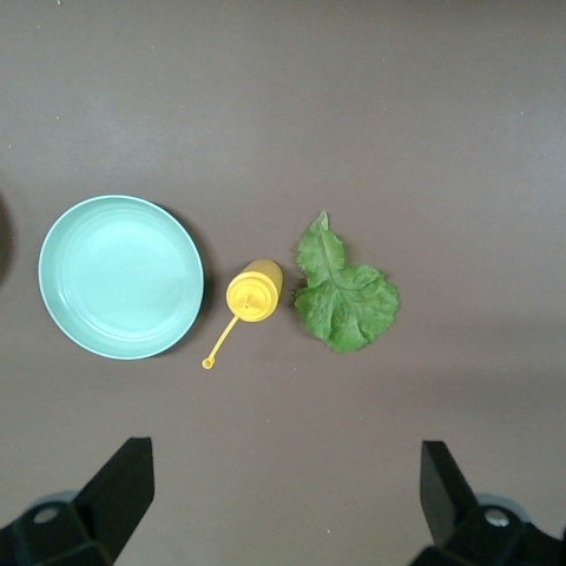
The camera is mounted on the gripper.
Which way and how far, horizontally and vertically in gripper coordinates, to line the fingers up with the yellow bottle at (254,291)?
4.7 centimeters to the left; 2.5 centimeters up
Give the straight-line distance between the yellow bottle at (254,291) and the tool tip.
about 25.8 centimeters
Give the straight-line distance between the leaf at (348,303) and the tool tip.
about 39.5 centimeters
